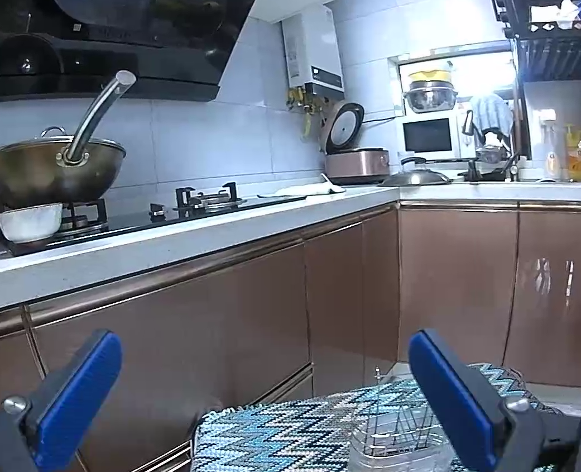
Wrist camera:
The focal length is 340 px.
The distance from the camera to the surface at (x=308, y=234) is 76.7 centimeters.
From the lens, the surface at (x=227, y=287) is about 58.5 centimeters away.
Of the surface at (x=168, y=437) and the surface at (x=457, y=422), the camera is farther from the surface at (x=168, y=437).
For the surface at (x=353, y=411) versus the surface at (x=420, y=41), the deeper object is the surface at (x=420, y=41).
Looking through the camera, the surface at (x=433, y=378) is about 10.1 centimeters away.
